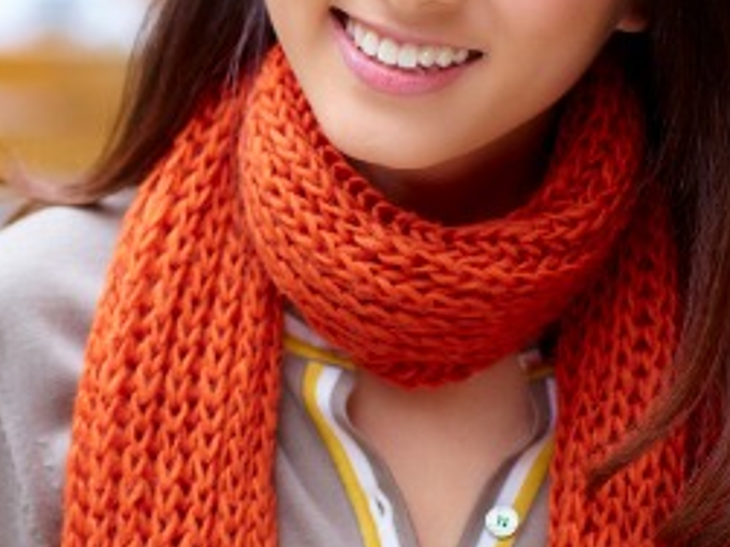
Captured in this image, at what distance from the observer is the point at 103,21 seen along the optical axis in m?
6.90

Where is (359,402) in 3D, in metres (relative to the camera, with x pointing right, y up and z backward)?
(0.00, -0.09, -2.10)

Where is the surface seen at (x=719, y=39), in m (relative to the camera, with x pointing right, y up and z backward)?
(0.24, 0.16, -2.03)

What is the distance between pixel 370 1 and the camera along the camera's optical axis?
1.94 metres

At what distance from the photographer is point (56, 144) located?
5612 mm

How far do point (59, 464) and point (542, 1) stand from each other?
1.54 feet

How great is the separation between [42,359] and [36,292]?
0.05 metres

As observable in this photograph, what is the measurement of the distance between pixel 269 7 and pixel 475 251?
222 millimetres

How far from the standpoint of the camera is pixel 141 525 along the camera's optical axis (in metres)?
2.02

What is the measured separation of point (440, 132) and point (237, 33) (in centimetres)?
28

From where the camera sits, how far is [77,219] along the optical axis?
2169 millimetres

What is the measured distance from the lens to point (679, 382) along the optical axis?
2.03 metres

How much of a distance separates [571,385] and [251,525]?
249 millimetres

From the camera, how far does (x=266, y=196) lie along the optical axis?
2.01 meters

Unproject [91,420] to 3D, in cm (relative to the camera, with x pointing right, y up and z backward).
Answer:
(-19, -10, -203)

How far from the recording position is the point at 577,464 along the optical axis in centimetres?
205

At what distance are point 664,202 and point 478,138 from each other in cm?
20

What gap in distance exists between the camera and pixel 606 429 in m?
2.05
